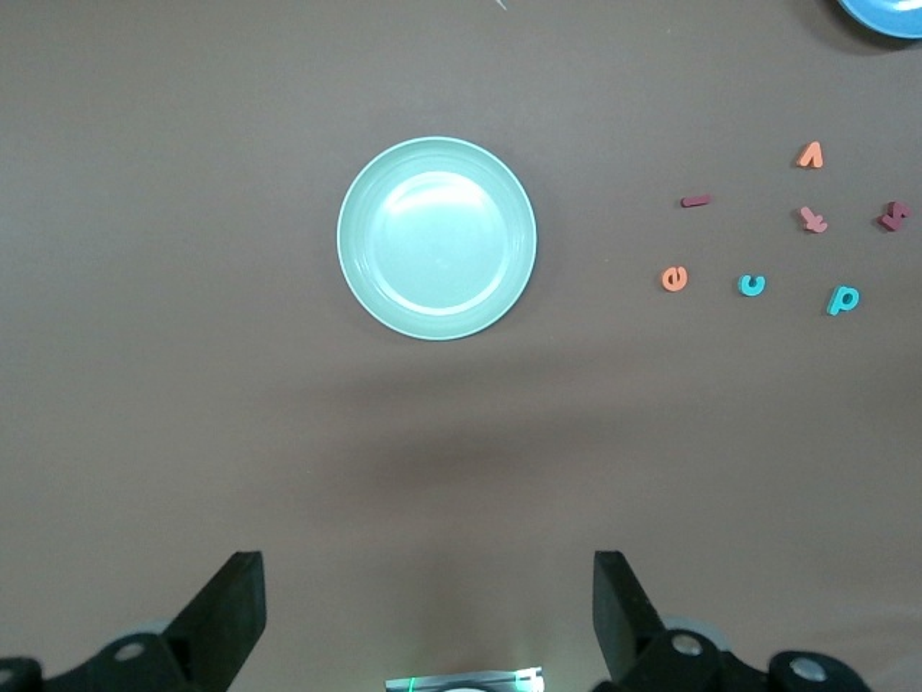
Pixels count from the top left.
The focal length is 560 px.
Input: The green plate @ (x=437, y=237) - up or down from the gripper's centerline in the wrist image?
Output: Up.
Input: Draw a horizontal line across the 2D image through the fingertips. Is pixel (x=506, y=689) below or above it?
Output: Below.
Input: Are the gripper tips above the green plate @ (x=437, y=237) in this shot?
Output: No.
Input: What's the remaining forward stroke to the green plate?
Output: 42.1 cm.
